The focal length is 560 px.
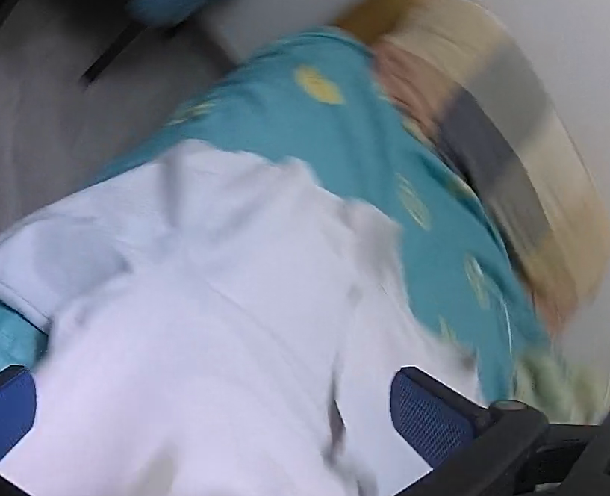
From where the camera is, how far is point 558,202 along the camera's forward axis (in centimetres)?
100.5

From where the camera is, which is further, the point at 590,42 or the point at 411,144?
the point at 590,42

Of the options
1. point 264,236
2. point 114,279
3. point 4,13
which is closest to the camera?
point 114,279

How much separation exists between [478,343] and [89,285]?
1.851ft

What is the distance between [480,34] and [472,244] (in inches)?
15.88

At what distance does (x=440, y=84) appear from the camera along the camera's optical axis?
896 millimetres

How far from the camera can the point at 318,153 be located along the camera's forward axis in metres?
0.563

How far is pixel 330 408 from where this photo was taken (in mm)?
370

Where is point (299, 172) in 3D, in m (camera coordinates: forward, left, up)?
(0.454, 0.004, 0.061)

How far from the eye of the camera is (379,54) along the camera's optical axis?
895 mm

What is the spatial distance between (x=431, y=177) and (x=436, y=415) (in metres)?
0.748

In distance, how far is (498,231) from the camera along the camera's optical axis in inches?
37.54

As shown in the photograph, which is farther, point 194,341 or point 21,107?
point 21,107

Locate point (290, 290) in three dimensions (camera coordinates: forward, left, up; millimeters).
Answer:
(392, 10, -30)

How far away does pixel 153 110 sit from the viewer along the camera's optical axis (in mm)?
1046

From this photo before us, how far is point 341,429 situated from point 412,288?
262 millimetres

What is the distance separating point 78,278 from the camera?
272mm

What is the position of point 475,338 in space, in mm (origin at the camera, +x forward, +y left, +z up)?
(701, -227, -118)

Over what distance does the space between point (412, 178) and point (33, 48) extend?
0.674m

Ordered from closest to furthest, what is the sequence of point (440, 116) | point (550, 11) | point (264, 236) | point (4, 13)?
point (264, 236)
point (4, 13)
point (440, 116)
point (550, 11)

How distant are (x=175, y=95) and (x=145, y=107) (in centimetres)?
11.7

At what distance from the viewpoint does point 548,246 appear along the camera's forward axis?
1014mm
